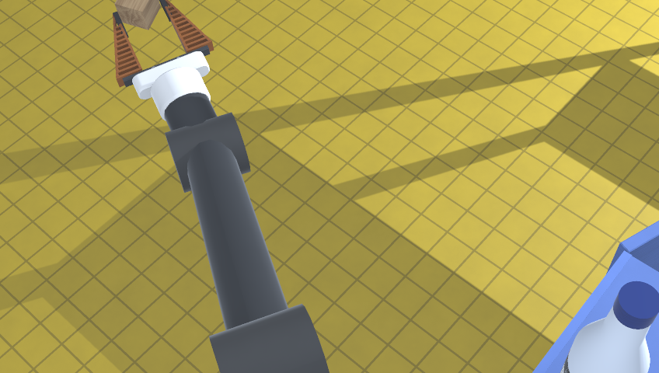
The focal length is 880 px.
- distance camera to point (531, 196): 1.30 m
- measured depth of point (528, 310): 1.19 m
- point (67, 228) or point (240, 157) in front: Point (240, 157)
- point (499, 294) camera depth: 1.21 m
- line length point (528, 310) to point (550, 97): 0.38 m
